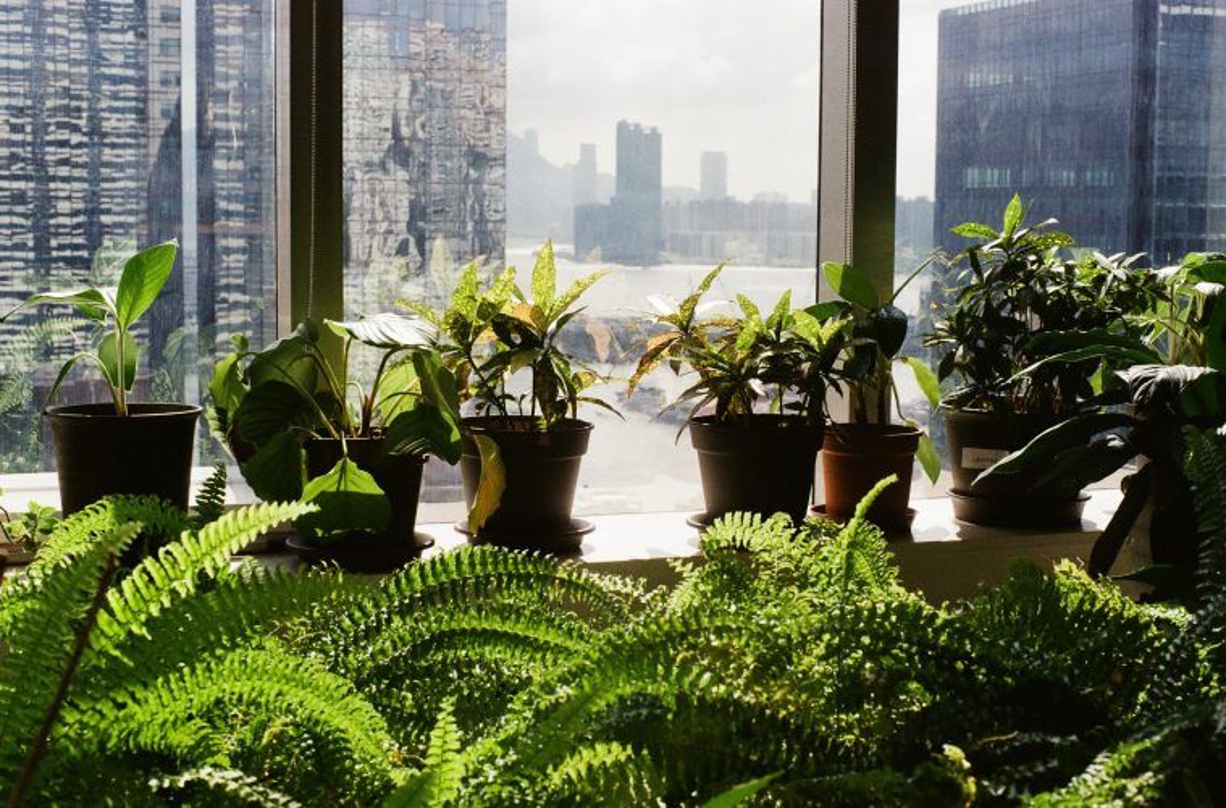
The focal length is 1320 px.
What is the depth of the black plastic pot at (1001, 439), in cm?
312.3
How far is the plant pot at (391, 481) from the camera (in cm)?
259.2
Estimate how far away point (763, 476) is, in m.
2.887
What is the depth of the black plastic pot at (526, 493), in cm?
279.7
